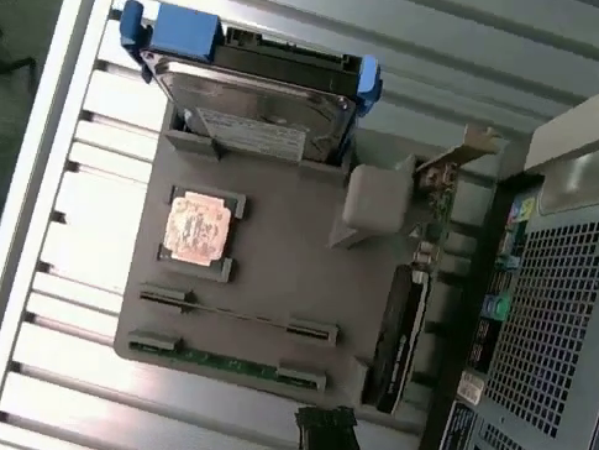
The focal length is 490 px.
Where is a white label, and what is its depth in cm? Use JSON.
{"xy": [237, 132], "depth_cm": 29.8}
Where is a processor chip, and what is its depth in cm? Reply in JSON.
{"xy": [199, 221], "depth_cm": 34.7}
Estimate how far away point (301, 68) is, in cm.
21.4
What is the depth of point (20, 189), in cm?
36.7
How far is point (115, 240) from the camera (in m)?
0.368
